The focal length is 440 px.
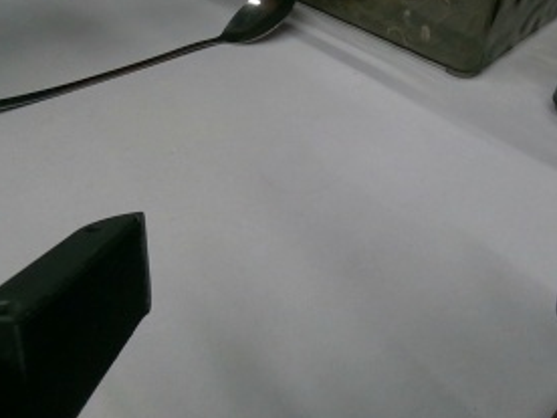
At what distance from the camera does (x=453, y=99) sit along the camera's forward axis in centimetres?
20.1

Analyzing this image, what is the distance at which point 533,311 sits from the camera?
0.133m

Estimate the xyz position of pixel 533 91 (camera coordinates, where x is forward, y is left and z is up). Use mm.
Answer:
(198, -122, 56)

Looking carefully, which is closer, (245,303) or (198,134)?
(245,303)

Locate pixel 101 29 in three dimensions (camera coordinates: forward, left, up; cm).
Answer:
(28.2, 11.2, 11.4)

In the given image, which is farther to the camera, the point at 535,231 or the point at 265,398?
the point at 535,231

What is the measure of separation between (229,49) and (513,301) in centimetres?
19.7

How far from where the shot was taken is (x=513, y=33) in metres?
0.211

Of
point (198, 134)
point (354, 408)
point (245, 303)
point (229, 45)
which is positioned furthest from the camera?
point (229, 45)

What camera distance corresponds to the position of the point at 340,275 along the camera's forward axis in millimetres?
150

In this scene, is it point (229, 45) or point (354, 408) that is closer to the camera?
point (354, 408)

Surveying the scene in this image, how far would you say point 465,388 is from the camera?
12.2 centimetres

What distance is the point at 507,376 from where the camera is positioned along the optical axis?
0.122m

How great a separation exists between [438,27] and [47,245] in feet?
0.648

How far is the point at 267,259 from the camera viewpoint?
0.157 metres

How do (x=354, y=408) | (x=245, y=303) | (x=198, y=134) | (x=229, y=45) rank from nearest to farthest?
(x=354, y=408) < (x=245, y=303) < (x=198, y=134) < (x=229, y=45)

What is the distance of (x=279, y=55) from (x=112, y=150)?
10.3 cm

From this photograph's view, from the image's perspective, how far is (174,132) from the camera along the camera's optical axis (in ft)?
0.684

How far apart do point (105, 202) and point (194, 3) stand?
0.570ft

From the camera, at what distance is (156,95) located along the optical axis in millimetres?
229

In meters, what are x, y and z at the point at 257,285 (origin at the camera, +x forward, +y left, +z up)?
(0.151, 0.007, -0.026)

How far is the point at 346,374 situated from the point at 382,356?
0.012 meters

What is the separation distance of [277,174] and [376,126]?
5.2cm
